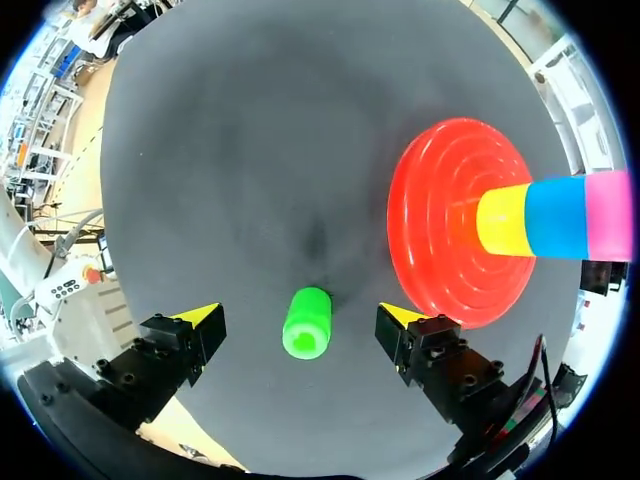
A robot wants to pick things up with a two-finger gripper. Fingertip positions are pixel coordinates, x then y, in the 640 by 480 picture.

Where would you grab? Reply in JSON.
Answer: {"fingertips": [[273, 307], [347, 321]]}

